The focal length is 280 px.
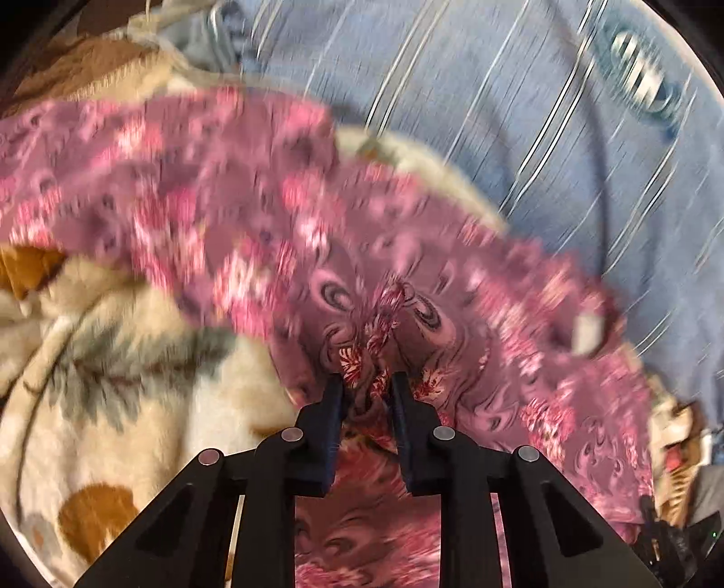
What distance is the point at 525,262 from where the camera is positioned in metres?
0.199

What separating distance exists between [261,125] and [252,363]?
5.50 inches

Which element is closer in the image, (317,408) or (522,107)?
(317,408)

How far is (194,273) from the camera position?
12.9 centimetres

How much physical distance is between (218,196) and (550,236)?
29.8cm

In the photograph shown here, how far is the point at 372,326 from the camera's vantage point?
13.0 centimetres

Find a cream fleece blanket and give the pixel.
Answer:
(112, 362)

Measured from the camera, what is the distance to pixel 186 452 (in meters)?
0.111

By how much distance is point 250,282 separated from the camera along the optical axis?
0.425 feet

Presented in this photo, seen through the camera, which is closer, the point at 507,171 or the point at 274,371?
the point at 274,371

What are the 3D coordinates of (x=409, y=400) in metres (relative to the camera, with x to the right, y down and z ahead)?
(0.017, 0.034, 0.092)

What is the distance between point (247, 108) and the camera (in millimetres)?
132

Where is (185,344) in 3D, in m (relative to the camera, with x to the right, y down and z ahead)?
(-0.098, 0.023, 0.133)

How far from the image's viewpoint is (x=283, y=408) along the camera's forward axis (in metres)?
0.126

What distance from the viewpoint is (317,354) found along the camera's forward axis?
0.122m

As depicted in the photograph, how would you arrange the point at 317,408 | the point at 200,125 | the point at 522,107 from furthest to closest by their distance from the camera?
the point at 522,107
the point at 200,125
the point at 317,408

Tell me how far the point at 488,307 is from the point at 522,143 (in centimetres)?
17.8

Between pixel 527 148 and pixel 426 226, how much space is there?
15.6 cm
